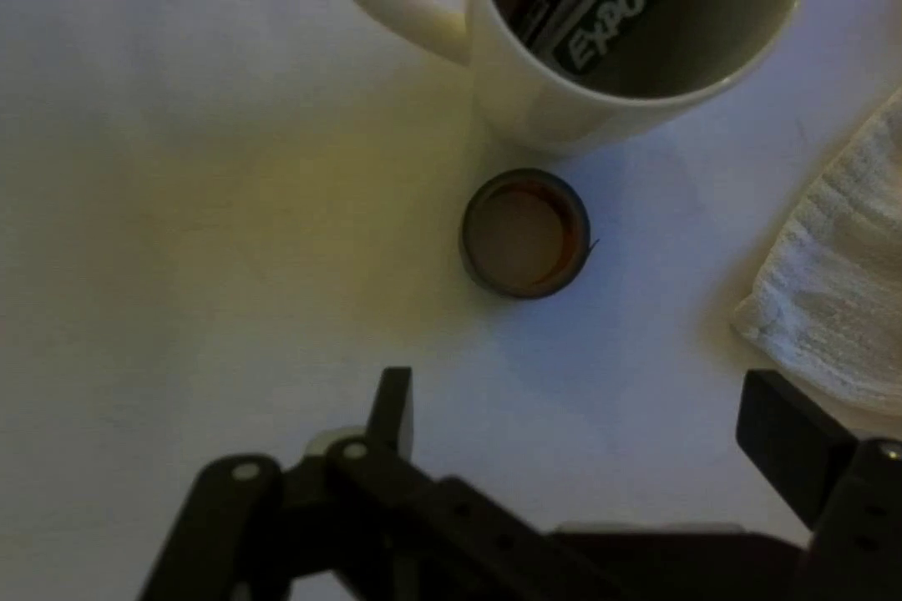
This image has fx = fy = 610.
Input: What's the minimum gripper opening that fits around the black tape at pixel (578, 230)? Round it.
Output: It measures about 5 centimetres.
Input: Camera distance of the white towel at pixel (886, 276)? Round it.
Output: Somewhere near 25 centimetres.
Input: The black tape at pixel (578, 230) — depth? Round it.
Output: Looks like 22 centimetres.
